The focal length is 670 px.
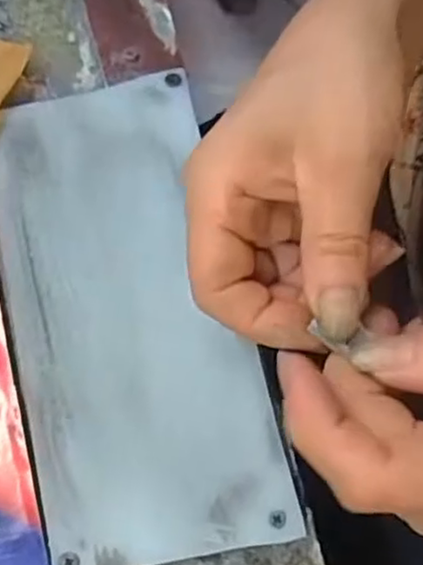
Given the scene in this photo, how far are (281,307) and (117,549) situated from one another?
0.11 m

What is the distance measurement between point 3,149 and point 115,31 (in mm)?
80

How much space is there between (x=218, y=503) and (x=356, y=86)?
0.15 meters

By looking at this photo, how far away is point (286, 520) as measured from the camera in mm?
249

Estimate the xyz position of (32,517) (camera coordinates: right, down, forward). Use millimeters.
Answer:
(-67, 88, 239)

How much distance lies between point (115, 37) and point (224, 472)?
200 millimetres

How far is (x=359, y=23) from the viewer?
0.23 metres

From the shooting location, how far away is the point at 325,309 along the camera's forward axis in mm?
223

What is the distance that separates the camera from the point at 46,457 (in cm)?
24.5

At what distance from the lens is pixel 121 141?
0.957 ft

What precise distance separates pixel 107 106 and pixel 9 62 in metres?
0.05

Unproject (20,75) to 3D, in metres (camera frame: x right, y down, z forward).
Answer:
(-0.086, -0.092, 0.298)

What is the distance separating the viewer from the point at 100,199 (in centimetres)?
27.9

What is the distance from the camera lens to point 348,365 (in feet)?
0.73

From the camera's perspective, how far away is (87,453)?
245 mm

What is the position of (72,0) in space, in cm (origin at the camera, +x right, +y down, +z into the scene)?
(-6.6, -13.2, 32.1)

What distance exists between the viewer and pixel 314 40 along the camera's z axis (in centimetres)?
22.5
